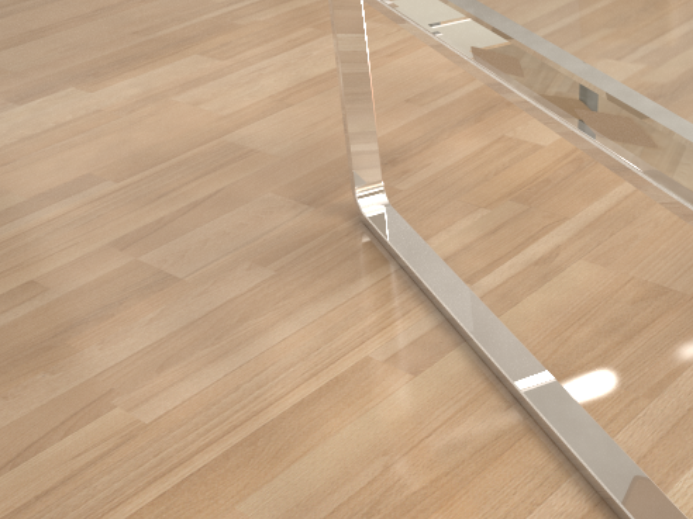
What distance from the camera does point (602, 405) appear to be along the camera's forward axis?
786mm

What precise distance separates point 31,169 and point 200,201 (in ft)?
0.70

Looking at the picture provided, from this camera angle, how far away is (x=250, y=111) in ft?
4.29

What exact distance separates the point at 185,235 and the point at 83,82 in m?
0.46

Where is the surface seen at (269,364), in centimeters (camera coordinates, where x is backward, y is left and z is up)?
(-88, 5, -7)

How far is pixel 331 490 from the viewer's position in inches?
29.7

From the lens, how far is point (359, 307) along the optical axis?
929 millimetres

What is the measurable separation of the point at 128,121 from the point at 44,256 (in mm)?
292

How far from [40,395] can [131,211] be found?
10.8 inches

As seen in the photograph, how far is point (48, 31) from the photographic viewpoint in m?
1.66

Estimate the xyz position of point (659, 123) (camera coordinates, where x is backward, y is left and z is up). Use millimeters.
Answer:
(-536, -138, 59)

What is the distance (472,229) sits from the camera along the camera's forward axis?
1.01 metres

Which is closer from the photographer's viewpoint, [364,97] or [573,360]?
[573,360]

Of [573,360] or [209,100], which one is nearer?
[573,360]

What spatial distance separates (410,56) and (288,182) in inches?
13.1

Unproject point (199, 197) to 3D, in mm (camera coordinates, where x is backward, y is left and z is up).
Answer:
(-1134, 131, 56)

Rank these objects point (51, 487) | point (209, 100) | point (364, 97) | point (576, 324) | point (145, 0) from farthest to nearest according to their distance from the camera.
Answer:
point (145, 0) > point (209, 100) > point (364, 97) > point (576, 324) > point (51, 487)

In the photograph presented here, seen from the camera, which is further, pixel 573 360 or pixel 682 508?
pixel 573 360

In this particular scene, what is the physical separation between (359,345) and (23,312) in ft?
0.90

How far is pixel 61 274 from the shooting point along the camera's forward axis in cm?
104

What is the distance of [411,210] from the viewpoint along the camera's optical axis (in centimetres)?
106

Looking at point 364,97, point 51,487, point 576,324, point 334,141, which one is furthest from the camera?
point 334,141

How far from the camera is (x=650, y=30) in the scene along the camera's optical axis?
25.5 inches
